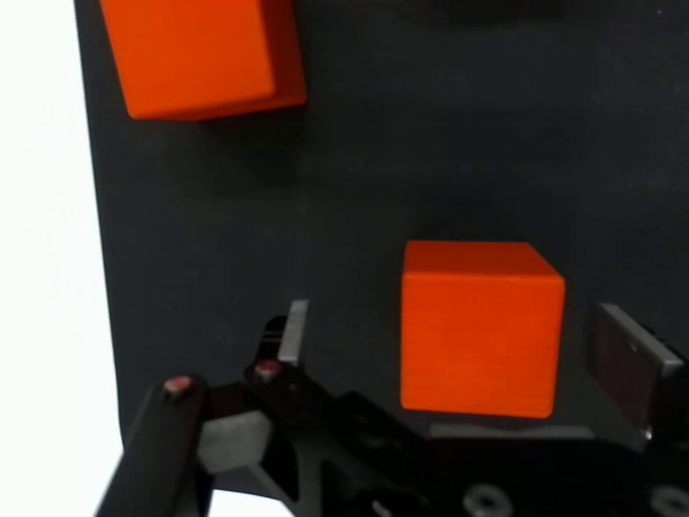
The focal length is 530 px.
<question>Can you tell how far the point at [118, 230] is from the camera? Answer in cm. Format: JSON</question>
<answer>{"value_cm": 25.0}</answer>
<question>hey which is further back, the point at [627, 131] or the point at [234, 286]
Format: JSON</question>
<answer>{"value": "point at [234, 286]"}</answer>
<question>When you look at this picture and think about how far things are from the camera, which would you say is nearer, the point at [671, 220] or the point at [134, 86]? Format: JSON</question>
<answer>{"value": "point at [134, 86]"}</answer>
